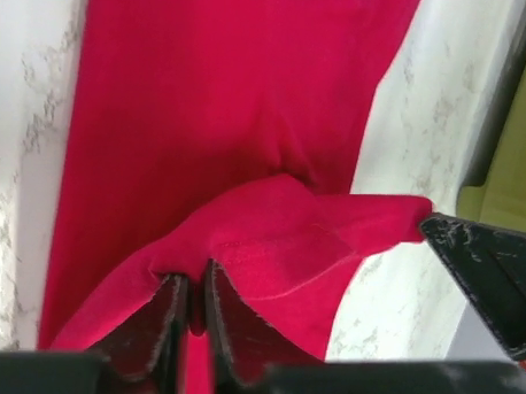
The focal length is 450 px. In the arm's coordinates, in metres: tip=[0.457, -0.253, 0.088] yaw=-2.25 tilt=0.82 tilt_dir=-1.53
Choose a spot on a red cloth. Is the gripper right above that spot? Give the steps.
Red cloth: at (238, 54)
Going straight down, the gripper lands at: (99, 211)
Offset right in the picture ≈ 0.073 m
Offset up in the picture ≈ 0.064 m
Picture right, in the arm's axes = (cos(yaw), sin(yaw)) = (cos(-2.25), sin(-2.25)) = (-0.628, -0.778)
Picture up, in the arm's axes = (-sin(yaw), cos(yaw)) = (0.778, -0.628)
Move = offset right × picture right + offset up × picture up = 0.073 × (-0.628, -0.778) + 0.064 × (0.778, -0.628) = (0.004, -0.097) m
Target = tip + move = (0.457, -0.253) + (0.004, -0.097) = (0.461, -0.350) m
Distance to move = √(0.004² + (-0.097)²) = 0.097 m
Lined up (within 0.02 m)? 0.097 ≥ 0.02, so no
